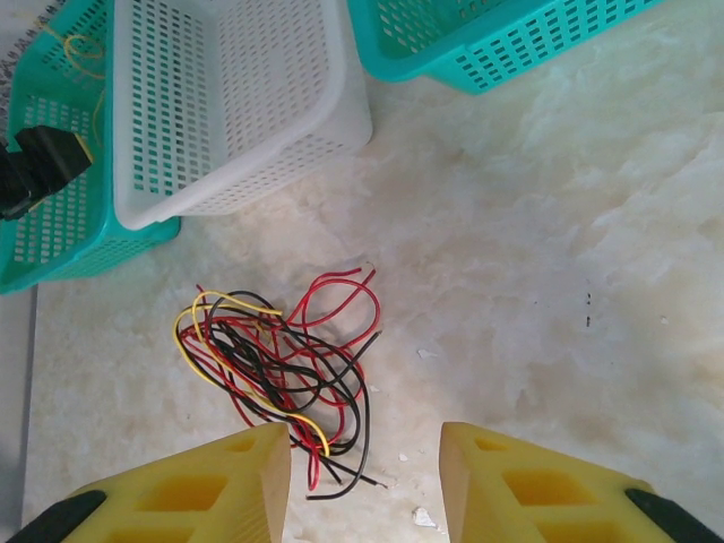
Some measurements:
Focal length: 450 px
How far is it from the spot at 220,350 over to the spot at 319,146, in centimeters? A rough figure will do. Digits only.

19

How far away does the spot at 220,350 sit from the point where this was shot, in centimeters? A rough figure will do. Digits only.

38

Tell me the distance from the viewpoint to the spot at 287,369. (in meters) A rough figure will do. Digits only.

0.37

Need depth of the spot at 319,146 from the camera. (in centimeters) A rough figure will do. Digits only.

35

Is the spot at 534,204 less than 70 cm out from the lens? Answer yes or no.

yes

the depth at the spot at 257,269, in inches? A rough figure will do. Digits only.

18

